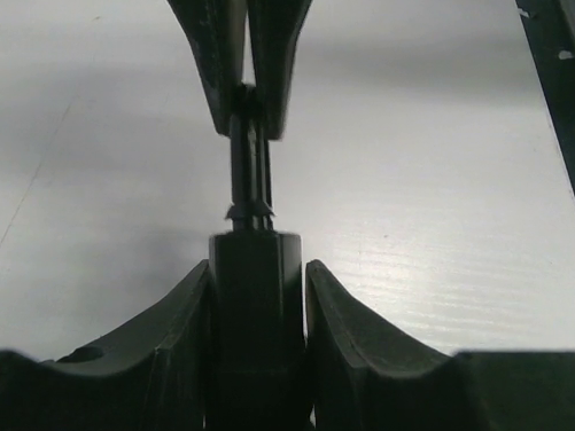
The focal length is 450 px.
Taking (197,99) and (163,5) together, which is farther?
(163,5)

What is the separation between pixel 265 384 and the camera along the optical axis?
0.355ft

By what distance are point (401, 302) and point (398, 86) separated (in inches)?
4.69

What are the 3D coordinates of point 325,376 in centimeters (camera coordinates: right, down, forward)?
(0.9, 3.7, 10.1)

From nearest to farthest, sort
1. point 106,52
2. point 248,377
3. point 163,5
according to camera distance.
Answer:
point 248,377 → point 106,52 → point 163,5

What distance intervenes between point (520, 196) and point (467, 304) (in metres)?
0.060

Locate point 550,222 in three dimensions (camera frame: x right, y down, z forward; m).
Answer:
(0.110, 0.003, 0.190)

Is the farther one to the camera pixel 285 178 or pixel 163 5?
pixel 163 5

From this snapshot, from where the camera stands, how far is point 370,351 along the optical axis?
0.252 feet

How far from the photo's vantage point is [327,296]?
110 millimetres

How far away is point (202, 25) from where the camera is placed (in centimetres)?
9.5

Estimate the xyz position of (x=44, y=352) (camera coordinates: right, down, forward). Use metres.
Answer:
(-0.087, 0.049, 0.156)

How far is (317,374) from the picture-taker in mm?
116

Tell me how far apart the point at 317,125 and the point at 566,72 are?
162 millimetres

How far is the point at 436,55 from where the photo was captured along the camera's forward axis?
247mm

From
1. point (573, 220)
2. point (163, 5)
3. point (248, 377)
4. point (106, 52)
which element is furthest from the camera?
point (163, 5)

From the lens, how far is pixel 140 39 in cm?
25.1

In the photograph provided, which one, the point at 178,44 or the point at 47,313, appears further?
the point at 178,44

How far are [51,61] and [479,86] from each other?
232mm

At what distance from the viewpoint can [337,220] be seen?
0.618 feet

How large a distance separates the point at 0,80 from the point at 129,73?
0.228 ft

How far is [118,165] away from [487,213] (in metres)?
0.164

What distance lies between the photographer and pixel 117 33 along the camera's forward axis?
25.4 centimetres
